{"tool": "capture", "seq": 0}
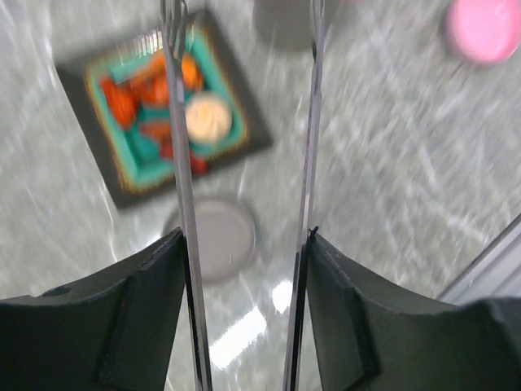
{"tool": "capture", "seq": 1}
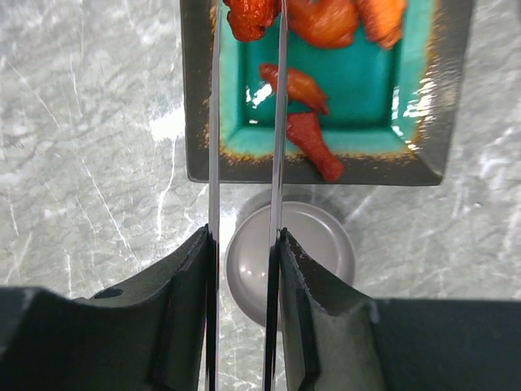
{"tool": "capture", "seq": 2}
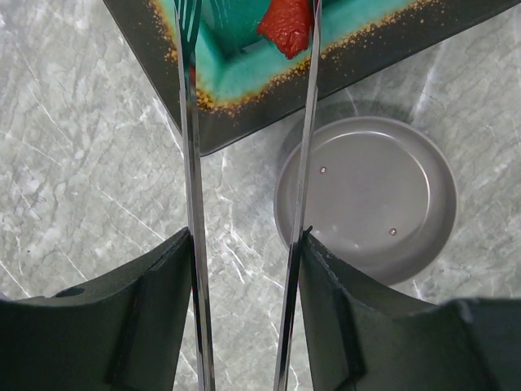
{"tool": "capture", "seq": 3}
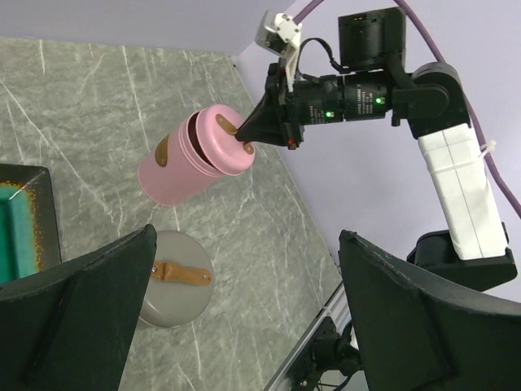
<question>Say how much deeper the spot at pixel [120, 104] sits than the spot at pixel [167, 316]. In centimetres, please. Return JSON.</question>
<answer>{"value_cm": 24.4}</answer>
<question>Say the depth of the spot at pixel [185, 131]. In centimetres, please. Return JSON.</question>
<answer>{"value_cm": 45.1}</answer>
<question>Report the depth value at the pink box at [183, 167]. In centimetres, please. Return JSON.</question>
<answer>{"value_cm": 47.3}</answer>
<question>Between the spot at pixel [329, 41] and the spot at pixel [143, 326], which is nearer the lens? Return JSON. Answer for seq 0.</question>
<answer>{"value": "spot at pixel [143, 326]"}</answer>
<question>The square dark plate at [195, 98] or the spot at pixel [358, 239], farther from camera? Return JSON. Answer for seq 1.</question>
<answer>{"value": "spot at pixel [358, 239]"}</answer>
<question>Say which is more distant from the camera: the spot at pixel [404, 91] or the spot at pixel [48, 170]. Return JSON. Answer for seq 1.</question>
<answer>{"value": "spot at pixel [48, 170]"}</answer>
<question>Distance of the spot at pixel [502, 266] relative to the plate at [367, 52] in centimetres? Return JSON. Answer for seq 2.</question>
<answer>{"value_cm": 19.2}</answer>
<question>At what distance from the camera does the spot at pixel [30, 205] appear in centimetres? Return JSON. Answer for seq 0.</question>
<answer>{"value_cm": 40.0}</answer>
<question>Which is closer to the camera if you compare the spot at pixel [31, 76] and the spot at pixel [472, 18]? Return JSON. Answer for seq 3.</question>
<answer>{"value": "spot at pixel [31, 76]"}</answer>
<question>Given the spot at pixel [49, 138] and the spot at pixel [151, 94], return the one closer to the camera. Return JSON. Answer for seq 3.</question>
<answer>{"value": "spot at pixel [49, 138]"}</answer>
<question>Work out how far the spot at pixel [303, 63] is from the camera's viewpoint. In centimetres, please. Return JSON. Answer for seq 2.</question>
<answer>{"value_cm": 18.6}</answer>
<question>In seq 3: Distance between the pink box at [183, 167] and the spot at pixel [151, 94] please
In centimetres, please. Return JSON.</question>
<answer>{"value_cm": 24.8}</answer>
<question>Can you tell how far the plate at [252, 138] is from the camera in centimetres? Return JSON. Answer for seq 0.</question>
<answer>{"value_cm": 39.9}</answer>
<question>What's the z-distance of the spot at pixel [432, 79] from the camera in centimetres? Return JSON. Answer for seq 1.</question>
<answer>{"value_cm": 23.9}</answer>
